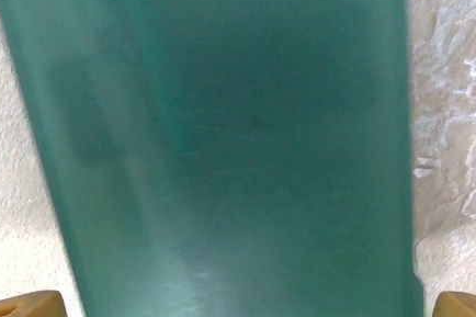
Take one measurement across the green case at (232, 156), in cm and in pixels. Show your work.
Real span ≈ 9.0 cm
Endpoints: (43, 166), (409, 148)
Span in pixels = sqrt((409 - 43)^2 + (166 - 148)^2) = 366 px
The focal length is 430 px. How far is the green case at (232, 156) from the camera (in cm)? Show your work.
Depth = focal length * real span / span in pixels = 430 * 9.0 / 366 = 10.6 cm
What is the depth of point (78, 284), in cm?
11.8
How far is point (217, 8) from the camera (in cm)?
9.5
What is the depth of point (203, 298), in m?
0.117
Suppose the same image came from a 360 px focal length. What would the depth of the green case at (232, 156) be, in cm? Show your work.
Depth = focal length * real span / span in pixels = 360 * 9.0 / 366 = 8.9 cm
